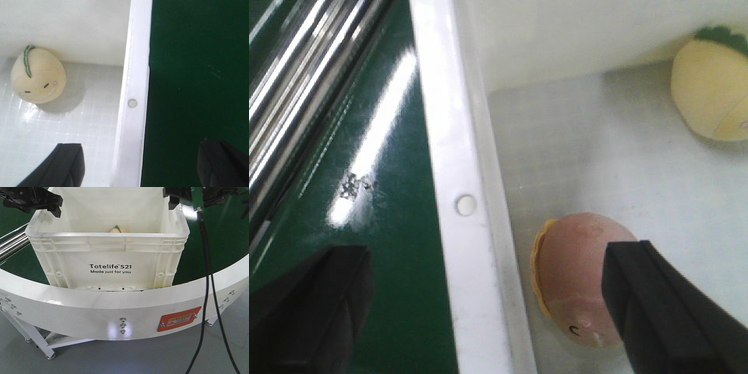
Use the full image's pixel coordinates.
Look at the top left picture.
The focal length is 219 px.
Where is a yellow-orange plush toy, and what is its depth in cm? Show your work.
Location: (39, 79)
Opposite edges: (26, 100), (50, 52)
Size in pixels = √((50 - 26)² + (100 - 52)²) = 54 px
True size ≈ 7.7 cm
Distance = focal length × true size / size in pixels = 219 × 7.7 / 54 = 31.2 cm
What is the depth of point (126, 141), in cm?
13.8
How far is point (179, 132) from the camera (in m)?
0.361
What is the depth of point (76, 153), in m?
0.098
